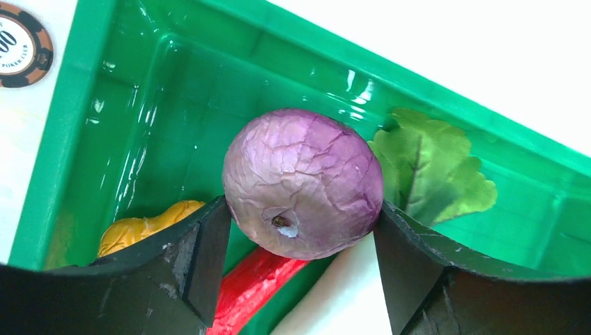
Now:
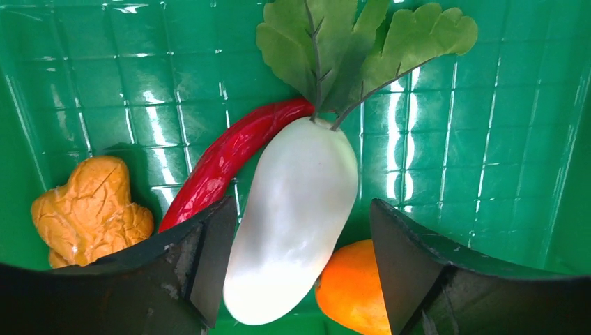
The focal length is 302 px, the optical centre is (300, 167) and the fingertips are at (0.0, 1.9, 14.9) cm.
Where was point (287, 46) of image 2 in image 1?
[387, 166]
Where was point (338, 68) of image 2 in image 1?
[427, 200]
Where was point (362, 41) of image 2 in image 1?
[452, 190]
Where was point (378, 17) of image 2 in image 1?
[468, 178]
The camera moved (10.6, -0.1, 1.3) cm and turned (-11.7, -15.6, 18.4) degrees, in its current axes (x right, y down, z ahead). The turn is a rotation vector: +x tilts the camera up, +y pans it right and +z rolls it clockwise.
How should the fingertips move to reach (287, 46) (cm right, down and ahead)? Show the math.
In image 1: (387, 166)
Lens distortion: small
With the camera's turn undone = (387, 166) rotated by (11.7, 15.6, -18.4) degrees = (473, 53)
Parallax in x = 473 - 287 = 186 px
Pixels from centre = 473 - 300 = 173 px
Depth = (focal length * move right - pixels from centre * move ahead) / parallax = (302 * 10.6 - 173 * 1.3) / 186 = (3201.2 - 224.9) / 186 = 2976.3 / 186 = 16.0 cm
Right of the camera = (x - centre x) * depth / focal length = (287 - 300) * 16.0 / 302 = -0.7 cm
Down from the camera = (y - centre y) * depth / focal length = (46 - 167) * 16.0 / 302 = -6.4 cm
Offset = (right, down, depth) - fingertips = (-0.7, -6.4, 16.0) - (0.0, 1.9, 14.9) = (-0.7, -8.3, 1.1) cm
Would closing now pinch that exact spot? no
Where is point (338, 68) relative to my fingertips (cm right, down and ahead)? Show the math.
In image 1: (427, 200)
Lens distortion: small
With the camera's turn undone = (427, 200) rotated by (11.7, 15.6, -18.4) degrees = (535, 74)
Parallax in x = 535 - 338 = 197 px
Pixels from centre = 535 - 300 = 235 px
Depth = (focal length * move right - pixels from centre * move ahead) / parallax = (302 * 10.6 - 235 * 1.3) / 197 = (3201.2 - 305.5) / 197 = 2895.7 / 197 = 14.7 cm
Right of the camera = (x - centre x) * depth / focal length = (338 - 300) * 14.7 / 302 = 1.8 cm
Down from the camera = (y - centre y) * depth / focal length = (68 - 167) * 14.7 / 302 = -4.8 cm
Offset = (right, down, depth) - fingertips = (1.8, -4.8, 14.7) - (0.0, 1.9, 14.9) = (1.8, -6.7, -0.2) cm
Would closing now pinch that exact spot? no
